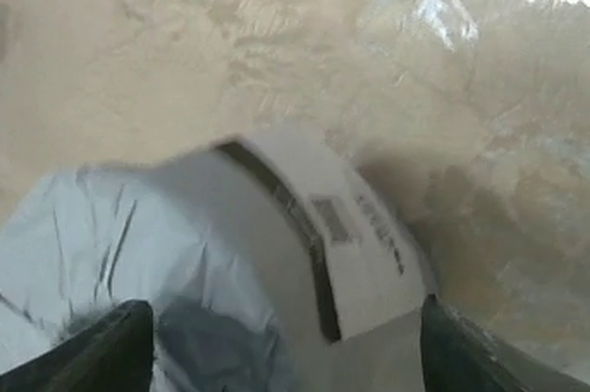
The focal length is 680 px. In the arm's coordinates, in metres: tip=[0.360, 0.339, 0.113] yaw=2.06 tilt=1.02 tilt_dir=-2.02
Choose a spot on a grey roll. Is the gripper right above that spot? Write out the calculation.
Grey roll: at (243, 356)
Spot straight below the gripper: (284, 311)
Gap right in the image ~ -0.002 m
Gap up in the image ~ -0.009 m
Image right, in the arm's axes = (cos(yaw), sin(yaw)) = (cos(2.06), sin(2.06)) = (-0.470, 0.883)
Image up, in the arm's axes = (-sin(yaw), cos(yaw)) = (-0.883, -0.470)
Move = gap right * image right + gap up * image up = -0.002 * (-0.470, 0.883) + (-0.009) * (-0.883, -0.470) = (0.009, 0.002) m
New position = tip + move = (0.360, 0.339) + (0.009, 0.002) = (0.369, 0.341) m
Distance to move = sqrt(0.009**2 + 0.002**2) = 0.009 m
Lined up (within 0.02 m)? 0.009 < 0.02, so yes
